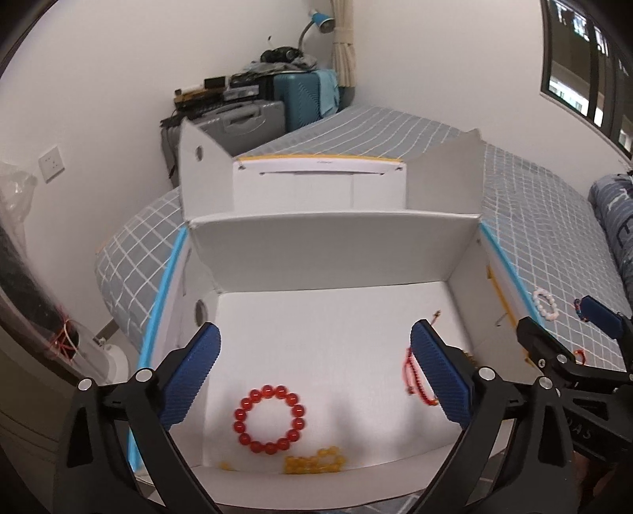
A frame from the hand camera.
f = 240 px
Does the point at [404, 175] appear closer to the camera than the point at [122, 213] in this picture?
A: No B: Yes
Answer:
B
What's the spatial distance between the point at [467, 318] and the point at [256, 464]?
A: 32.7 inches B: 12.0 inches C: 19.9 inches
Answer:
B
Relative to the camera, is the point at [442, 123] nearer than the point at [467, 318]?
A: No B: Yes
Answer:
A
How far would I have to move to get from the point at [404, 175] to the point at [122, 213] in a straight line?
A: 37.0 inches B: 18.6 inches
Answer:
A
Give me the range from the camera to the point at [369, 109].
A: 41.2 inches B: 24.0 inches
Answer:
A
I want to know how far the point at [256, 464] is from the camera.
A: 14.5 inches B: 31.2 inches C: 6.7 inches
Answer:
C
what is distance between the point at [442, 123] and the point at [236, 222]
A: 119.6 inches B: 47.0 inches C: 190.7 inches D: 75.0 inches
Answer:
B
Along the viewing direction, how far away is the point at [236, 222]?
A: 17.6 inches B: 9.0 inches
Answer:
B
